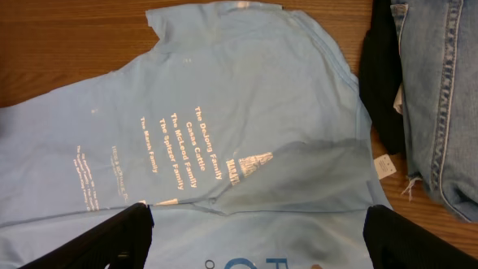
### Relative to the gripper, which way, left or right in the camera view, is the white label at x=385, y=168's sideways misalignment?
Right.

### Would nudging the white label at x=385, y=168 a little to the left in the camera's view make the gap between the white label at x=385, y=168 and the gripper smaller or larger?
Smaller.

